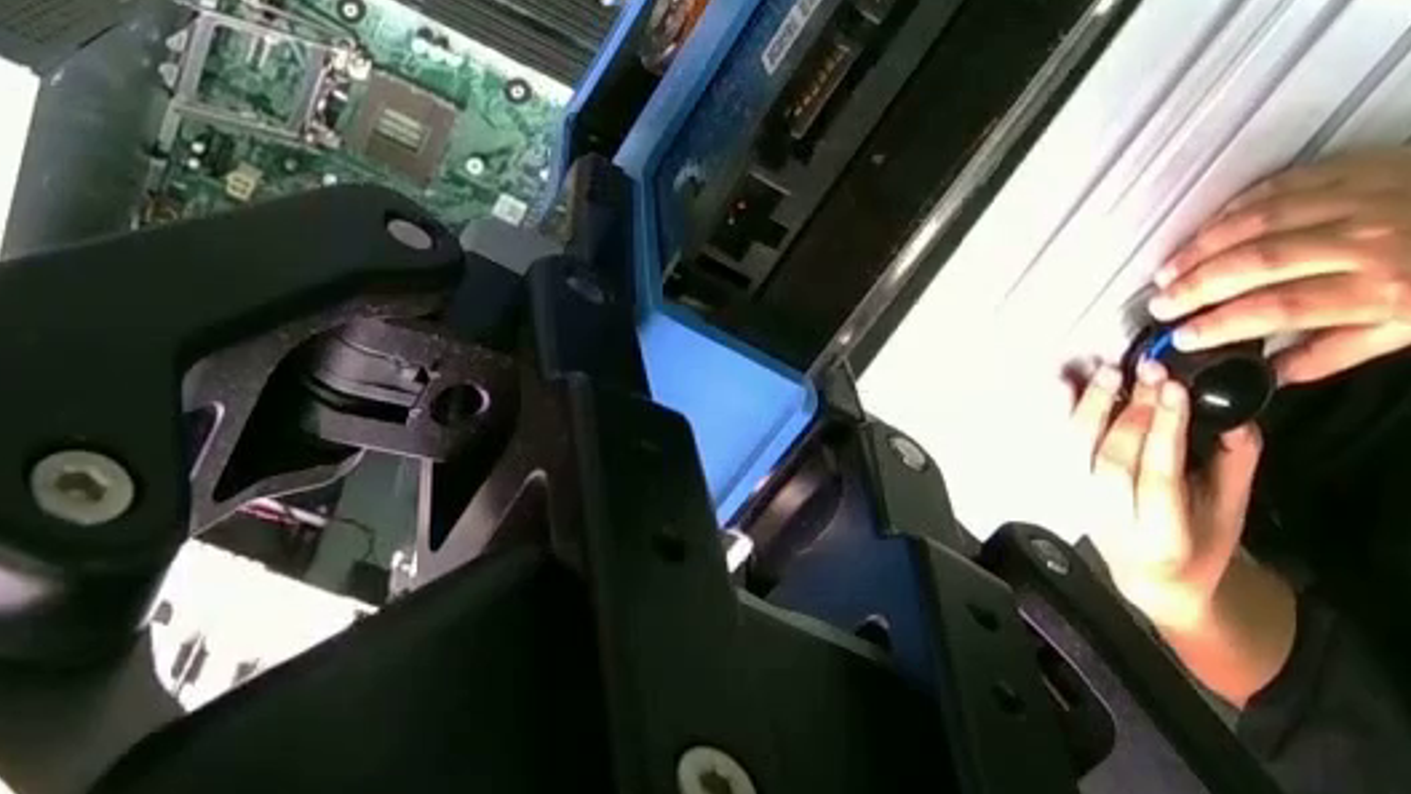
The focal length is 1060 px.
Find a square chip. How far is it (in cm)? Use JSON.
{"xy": [402, 126], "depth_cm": 45.9}
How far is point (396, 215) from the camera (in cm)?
11.2
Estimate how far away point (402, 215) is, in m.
0.11
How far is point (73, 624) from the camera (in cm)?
6.4
